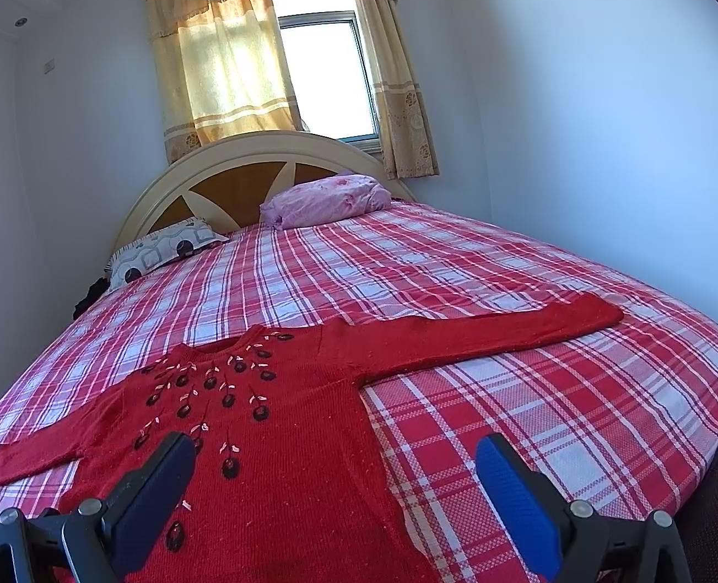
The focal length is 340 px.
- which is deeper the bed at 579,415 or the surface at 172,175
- The surface at 172,175, it's more distant.
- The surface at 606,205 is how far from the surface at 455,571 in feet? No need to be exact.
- Around 6 ft, point to point.
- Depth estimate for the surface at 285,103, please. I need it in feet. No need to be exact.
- Somewhere near 6 ft.
